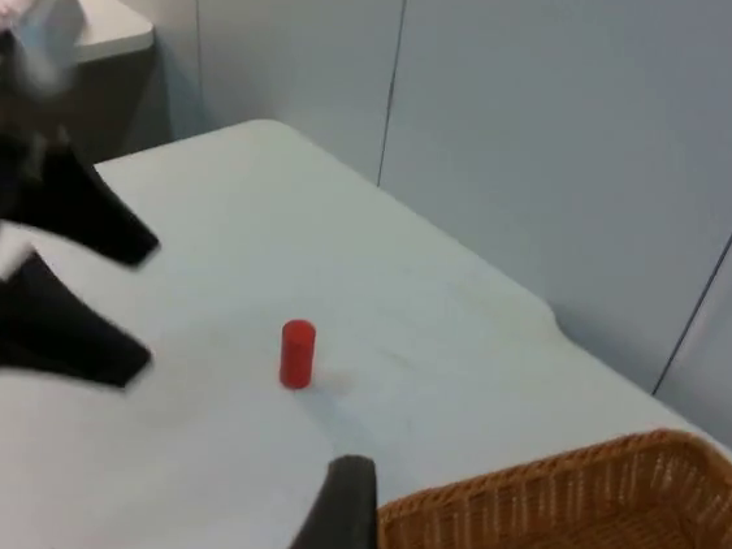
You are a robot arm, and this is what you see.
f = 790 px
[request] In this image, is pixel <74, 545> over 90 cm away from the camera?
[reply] no
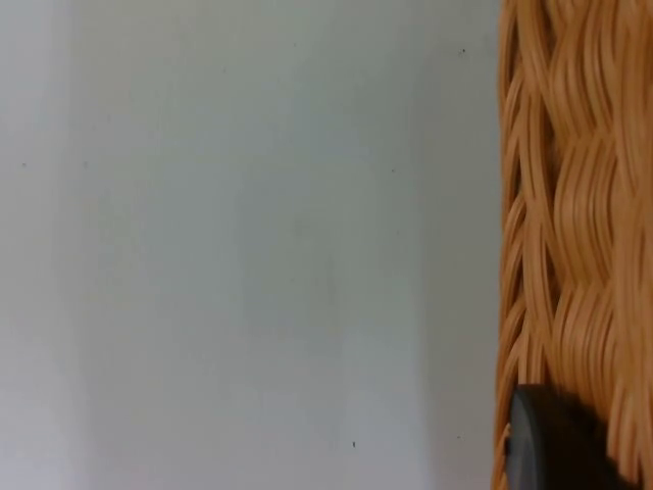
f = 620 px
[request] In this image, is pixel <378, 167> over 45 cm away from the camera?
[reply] no
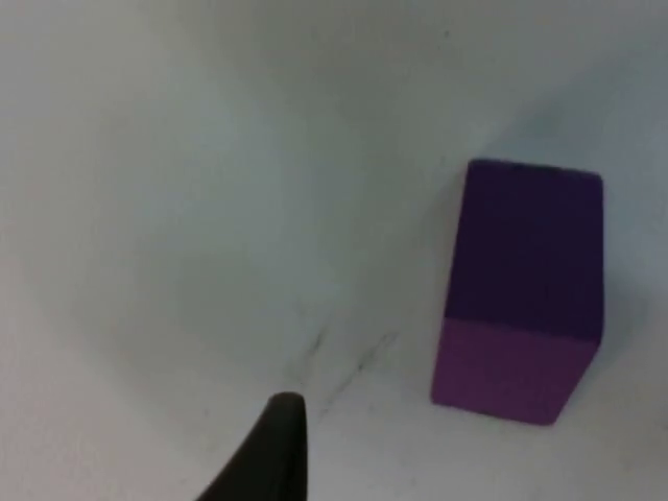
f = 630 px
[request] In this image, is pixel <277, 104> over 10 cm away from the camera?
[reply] yes
